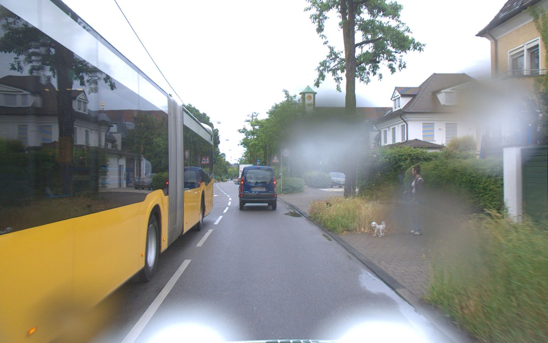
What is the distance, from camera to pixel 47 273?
3178 mm

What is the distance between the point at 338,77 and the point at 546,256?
1365 cm

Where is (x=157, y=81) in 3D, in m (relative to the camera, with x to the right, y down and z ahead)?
(-1.78, -1.23, 6.81)

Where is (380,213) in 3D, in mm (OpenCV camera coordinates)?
(2573, 1091, 11666)

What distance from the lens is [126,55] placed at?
5.19 m

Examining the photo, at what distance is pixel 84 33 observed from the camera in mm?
3884

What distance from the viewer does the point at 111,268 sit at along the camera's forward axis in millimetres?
4576

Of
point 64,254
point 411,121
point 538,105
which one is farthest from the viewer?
point 411,121

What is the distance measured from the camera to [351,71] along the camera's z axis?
47.9 ft

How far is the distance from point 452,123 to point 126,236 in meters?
38.2

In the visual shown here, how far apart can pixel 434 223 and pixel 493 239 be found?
8.27m

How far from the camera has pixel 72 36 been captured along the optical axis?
3.67 metres

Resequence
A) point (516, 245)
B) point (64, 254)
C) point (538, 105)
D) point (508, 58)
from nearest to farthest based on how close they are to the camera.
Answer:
point (64, 254) < point (516, 245) < point (538, 105) < point (508, 58)

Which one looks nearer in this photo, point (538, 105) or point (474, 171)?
point (474, 171)

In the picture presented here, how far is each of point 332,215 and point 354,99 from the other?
3.93 m

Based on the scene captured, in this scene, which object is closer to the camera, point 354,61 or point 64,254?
point 64,254

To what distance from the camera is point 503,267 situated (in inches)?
176

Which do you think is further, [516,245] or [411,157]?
[411,157]

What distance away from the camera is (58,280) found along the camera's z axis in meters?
3.43

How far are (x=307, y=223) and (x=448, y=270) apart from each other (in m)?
9.23

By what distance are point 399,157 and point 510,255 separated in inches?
831

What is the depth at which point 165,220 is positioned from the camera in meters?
7.16

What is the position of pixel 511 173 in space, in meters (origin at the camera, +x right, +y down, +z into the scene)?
(5.34, 0.11, 10.58)
